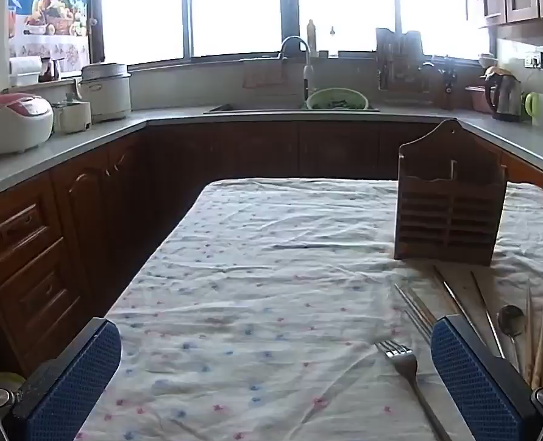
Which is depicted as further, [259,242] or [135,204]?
[135,204]

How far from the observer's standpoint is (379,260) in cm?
48.9

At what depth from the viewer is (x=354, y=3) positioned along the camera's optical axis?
6.547ft

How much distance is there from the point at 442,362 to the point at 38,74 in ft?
6.804

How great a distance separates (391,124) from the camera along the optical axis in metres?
1.538

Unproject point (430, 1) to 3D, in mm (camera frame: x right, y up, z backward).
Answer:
(1000, 1368, -1919)

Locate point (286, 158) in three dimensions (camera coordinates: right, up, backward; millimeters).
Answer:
(67, 275, -1661)

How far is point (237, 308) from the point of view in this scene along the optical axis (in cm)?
40.5

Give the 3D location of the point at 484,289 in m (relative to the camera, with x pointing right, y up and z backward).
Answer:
(0.263, -0.087, -0.406)

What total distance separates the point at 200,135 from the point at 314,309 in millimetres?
1401

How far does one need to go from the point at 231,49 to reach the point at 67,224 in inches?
62.91

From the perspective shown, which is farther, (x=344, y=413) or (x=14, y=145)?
(x=14, y=145)

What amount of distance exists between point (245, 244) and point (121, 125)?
124.2 cm

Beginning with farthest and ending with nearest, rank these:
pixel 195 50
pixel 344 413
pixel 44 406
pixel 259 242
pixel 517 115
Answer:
pixel 195 50, pixel 517 115, pixel 259 242, pixel 344 413, pixel 44 406

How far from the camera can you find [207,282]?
0.459m

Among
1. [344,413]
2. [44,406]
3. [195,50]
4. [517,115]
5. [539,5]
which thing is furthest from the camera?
[195,50]

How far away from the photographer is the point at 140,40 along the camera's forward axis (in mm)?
2233

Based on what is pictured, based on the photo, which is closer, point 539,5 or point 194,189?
point 539,5

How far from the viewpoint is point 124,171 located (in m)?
1.509

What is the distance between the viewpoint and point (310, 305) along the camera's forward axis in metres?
0.408

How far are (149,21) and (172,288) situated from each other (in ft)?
7.678

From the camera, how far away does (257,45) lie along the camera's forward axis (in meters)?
2.186

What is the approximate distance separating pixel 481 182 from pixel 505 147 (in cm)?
75.8
